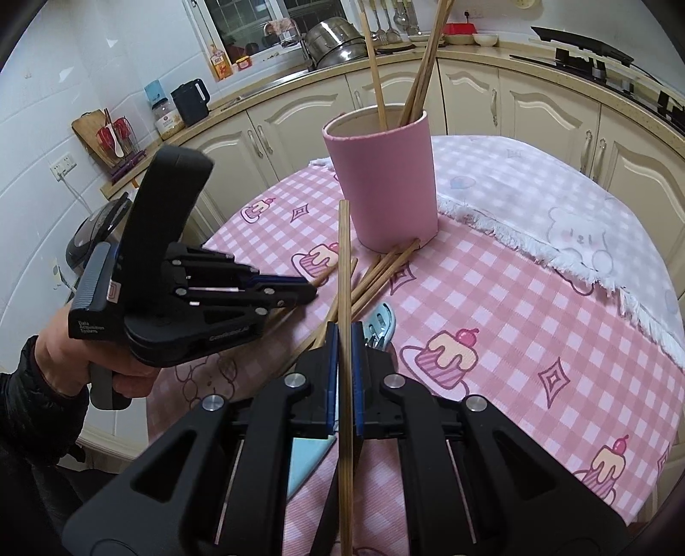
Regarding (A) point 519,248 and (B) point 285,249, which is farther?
(B) point 285,249

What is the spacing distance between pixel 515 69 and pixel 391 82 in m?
0.564

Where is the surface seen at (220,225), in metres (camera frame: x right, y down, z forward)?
(-0.635, -0.193, 1.234)

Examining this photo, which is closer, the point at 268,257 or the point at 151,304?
the point at 151,304

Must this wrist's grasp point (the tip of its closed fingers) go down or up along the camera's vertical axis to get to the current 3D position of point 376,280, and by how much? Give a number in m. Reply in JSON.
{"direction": "up", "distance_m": 0.023}

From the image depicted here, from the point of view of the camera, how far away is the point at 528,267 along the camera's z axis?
0.583ft

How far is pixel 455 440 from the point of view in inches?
2.42

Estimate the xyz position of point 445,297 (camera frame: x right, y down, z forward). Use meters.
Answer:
(0.074, 0.026, 0.186)

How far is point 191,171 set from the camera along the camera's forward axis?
0.093 meters

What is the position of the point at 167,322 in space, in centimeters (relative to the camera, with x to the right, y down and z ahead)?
(-8.9, 3.0, 10.8)

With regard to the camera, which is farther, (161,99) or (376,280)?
(161,99)

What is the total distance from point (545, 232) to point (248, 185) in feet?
3.883

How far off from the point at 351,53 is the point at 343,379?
130.2 cm

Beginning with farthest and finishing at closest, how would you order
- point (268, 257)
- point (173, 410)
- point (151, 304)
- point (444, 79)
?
point (444, 79) → point (268, 257) → point (173, 410) → point (151, 304)

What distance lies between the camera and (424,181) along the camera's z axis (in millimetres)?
186

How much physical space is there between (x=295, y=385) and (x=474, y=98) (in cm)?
111.9

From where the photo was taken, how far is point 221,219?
3.999ft

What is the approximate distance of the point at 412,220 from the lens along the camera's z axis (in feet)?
0.670

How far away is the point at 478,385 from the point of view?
136mm

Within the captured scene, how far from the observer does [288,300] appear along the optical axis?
0.628 feet

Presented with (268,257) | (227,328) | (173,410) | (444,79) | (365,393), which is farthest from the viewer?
(444,79)

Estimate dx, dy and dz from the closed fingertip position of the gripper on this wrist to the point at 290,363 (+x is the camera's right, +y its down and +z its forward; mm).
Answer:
(-41, 37, 52)

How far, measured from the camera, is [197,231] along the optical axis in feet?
3.983

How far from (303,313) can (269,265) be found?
0.252 feet

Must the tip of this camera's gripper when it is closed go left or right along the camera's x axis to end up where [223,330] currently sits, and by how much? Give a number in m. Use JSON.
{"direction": "left", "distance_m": 0.066}

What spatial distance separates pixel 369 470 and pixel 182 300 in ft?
0.481

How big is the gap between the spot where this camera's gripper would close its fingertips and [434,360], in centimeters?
6.9
